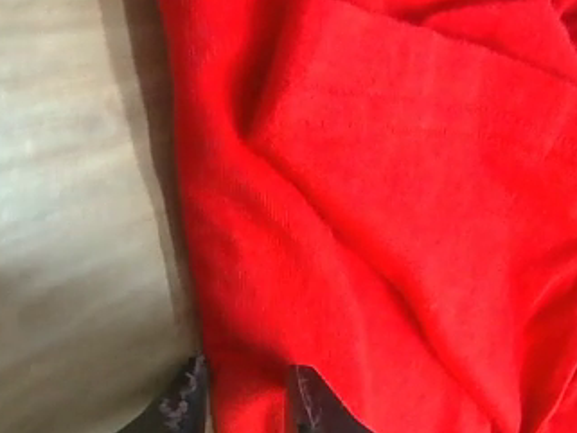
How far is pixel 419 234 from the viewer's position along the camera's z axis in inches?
7.00

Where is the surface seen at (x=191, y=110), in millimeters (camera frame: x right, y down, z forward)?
(-17, -18, 125)

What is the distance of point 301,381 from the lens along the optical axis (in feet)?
0.404

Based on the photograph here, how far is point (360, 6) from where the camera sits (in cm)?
15.0

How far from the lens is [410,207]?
17.3 centimetres

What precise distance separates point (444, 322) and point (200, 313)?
0.079 m

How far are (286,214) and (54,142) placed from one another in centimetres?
4.9

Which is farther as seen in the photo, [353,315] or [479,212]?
[479,212]

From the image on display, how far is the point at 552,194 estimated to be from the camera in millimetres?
208

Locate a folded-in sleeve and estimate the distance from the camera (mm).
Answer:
(459, 153), 184 mm

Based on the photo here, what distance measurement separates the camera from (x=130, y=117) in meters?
0.122

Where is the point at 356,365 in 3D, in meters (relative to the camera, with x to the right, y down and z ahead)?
(0.016, 0.036, 0.166)

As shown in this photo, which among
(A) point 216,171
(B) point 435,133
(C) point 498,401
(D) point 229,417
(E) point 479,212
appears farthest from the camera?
(C) point 498,401

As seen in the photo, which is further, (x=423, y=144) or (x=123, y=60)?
(x=423, y=144)

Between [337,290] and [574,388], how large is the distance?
0.169 meters

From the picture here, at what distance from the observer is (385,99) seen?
0.513 feet

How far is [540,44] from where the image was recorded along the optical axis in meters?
0.192
